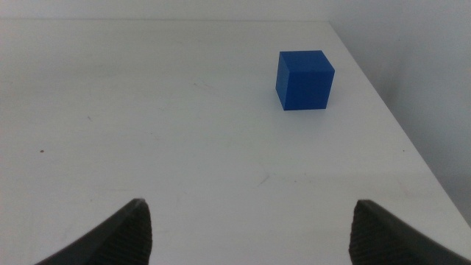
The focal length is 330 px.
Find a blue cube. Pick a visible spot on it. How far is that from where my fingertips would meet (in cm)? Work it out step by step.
Where the fingertips would meet: pixel (251, 224), depth: about 11.9 cm
Blue cube: pixel (305, 79), depth: about 35.9 cm
Ahead = object depth - fingertip depth = 35.9 - 11.9 = 24.0 cm
Right of the fingertips: about 7.4 cm
Down from the fingertips: about -9.1 cm
Distance = sqrt(ahead^2 + right^2 + down^2) = sqrt(24.0^2 + 7.4^2 + (-9.1)^2) = 26.7 cm
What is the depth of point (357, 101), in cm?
40.6
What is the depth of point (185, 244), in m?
0.25
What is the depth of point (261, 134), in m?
0.35
